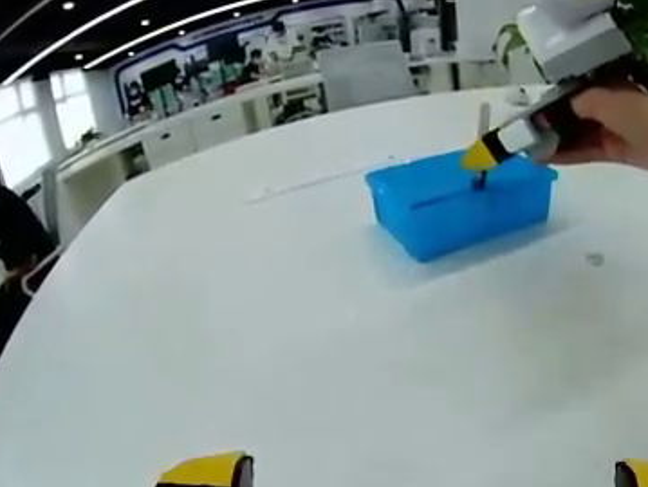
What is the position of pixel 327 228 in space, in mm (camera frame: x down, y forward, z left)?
(-17, 430, -4)

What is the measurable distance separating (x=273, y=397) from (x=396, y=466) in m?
0.098

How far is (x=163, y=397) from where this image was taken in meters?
0.265

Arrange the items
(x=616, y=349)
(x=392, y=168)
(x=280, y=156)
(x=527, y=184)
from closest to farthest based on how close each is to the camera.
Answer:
(x=616, y=349), (x=527, y=184), (x=392, y=168), (x=280, y=156)

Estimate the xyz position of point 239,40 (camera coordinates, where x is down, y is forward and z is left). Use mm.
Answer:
(-2777, 4722, 1363)

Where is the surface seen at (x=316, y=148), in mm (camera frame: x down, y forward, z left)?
(-186, 743, 20)

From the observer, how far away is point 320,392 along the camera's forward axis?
234mm

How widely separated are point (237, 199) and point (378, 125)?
39.2 centimetres

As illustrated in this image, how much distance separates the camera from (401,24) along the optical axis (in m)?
4.449

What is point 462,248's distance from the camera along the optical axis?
1.085 ft

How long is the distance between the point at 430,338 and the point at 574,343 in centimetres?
10.0

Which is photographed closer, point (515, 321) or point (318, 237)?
point (515, 321)

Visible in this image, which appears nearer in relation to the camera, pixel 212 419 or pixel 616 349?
pixel 616 349

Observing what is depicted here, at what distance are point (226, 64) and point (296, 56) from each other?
0.996 m

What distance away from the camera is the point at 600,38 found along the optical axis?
170 millimetres

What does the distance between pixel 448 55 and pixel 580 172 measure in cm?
309.1

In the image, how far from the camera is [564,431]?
15.6 centimetres

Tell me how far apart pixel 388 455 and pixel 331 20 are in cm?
539.1

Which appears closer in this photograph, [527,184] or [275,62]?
[527,184]

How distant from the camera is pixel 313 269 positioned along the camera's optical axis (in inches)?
14.30

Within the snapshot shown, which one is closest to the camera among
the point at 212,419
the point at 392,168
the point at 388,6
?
the point at 212,419

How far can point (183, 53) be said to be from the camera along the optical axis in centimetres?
473.6

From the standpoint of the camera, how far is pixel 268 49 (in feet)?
15.630
